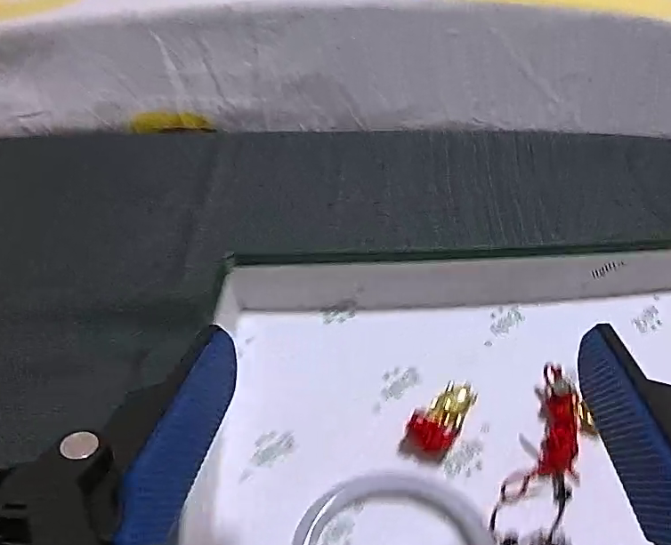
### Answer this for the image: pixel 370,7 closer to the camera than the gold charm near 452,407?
no

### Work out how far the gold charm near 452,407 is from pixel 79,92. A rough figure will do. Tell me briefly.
The gold charm near 452,407 and pixel 79,92 are 41cm apart.

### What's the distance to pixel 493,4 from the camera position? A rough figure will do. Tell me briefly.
From where the picture was taken, pixel 493,4 is about 37cm away.

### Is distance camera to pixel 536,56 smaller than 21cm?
no

